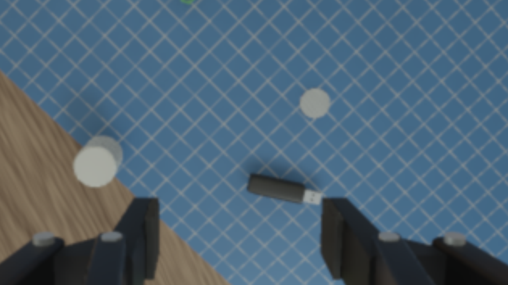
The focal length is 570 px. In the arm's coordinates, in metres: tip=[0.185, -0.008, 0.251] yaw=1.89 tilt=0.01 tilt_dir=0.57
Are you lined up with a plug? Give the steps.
Plug: pixel (281, 189)
Spot straight below the gripper: (221, 107)
Error right in the image ≈ 0.040 m
Error up in the image ≈ -0.052 m
Image right, in the arm's axes = (cos(yaw), sin(yaw)) = (cos(1.89), sin(1.89)) = (-0.314, 0.949)
Image up, in the arm's axes = (-sin(yaw), cos(yaw)) = (-0.949, -0.314)
Move = error right × image right + error up × image up = 0.040 × (-0.314, 0.949) + (-0.052) × (-0.949, -0.314) = (0.037, 0.054) m
Goal = tip + move = (0.185, -0.008) + (0.037, 0.054) = (0.222, 0.046) m
Distance to move = √(0.037² + 0.054²) = 0.065 m
Lined up (within 0.02 m)? 0.065 ≥ 0.02, so no
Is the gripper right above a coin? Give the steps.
Coin: pixel (315, 103)
Spot straight below the gripper: (221, 107)
Error right in the image ≈ 0.062 m
Error up in the image ≈ 0.003 m
Image right, in the arm's axes = (cos(yaw), sin(yaw)) = (cos(1.89), sin(1.89)) = (-0.314, 0.949)
Image up, in the arm's axes = (-sin(yaw), cos(yaw)) = (-0.949, -0.314)
Move = error right × image right + error up × image up = 0.062 × (-0.314, 0.949) + 0.003 × (-0.949, -0.314) = (-0.022, 0.058) m
Goal = tip + move = (0.185, -0.008) + (-0.022, 0.058) = (0.163, 0.050) m
Distance to move = √((-0.022)² + 0.058²) = 0.062 m
Lined up (within 0.02 m)? 0.062 ≥ 0.02, so no
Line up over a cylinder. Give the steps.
Cylinder: pixel (97, 161)
Spot straight below the gripper: (221, 107)
Error right in the image ≈ -0.077 m
Error up in the image ≈ -0.029 m
Image right, in the arm's axes = (cos(yaw), sin(yaw)) = (cos(1.89), sin(1.89)) = (-0.314, 0.949)
Image up, in the arm's axes = (-sin(yaw), cos(yaw)) = (-0.949, -0.314)
Move = error right × image right + error up × image up = -0.077 × (-0.314, 0.949) + (-0.029) × (-0.949, -0.314) = (0.052, -0.064) m
Goal = tip + move = (0.185, -0.008) + (0.052, -0.064) = (0.237, -0.072) m
Distance to move = √(0.052² + (-0.064)²) = 0.082 m
Lined up to begin with (within 0.02 m)? 0.082 ≥ 0.02, so no
